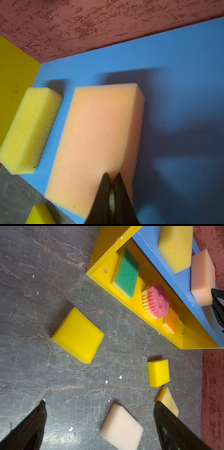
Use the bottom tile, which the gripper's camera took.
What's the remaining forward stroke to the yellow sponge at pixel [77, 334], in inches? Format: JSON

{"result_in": 6.2}

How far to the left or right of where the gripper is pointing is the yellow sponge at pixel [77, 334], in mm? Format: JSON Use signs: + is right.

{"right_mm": -40}

